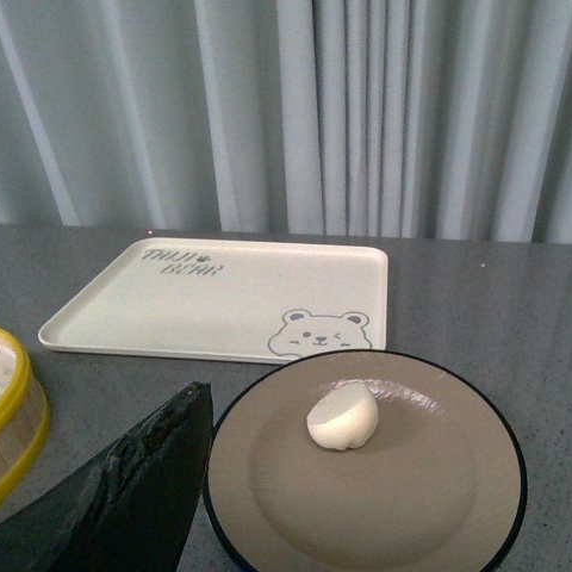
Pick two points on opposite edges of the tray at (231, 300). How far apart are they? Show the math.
Physical size ≈ 37.5 cm
Edge pixels: (77, 294), (385, 308)
Apparent size = √((385 - 77)² + (308 - 294)²) = 308 px
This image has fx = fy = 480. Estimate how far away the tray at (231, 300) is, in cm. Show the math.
Depth = focal length × physical size / apparent size = 480 × 37.5 / 308 = 58.4 cm
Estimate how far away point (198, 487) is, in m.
0.10
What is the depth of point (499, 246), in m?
0.75
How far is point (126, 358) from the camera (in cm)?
48.5
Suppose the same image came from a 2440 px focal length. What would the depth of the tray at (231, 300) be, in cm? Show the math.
Depth = focal length × physical size / apparent size = 2440 × 37.5 / 308 = 297.1 cm
